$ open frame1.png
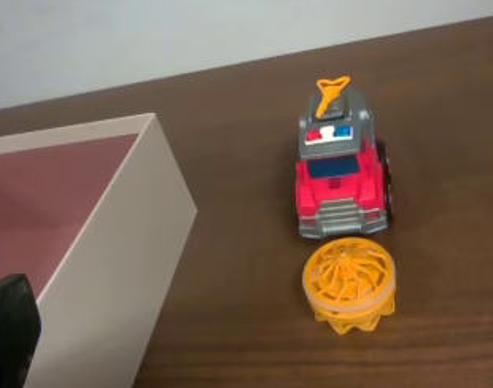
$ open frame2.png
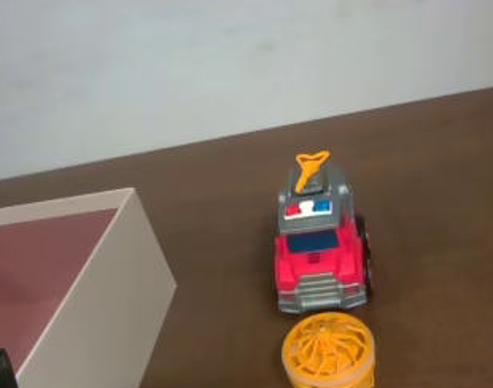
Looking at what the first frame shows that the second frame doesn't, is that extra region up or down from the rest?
Down
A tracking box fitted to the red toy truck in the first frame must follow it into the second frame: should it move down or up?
Down
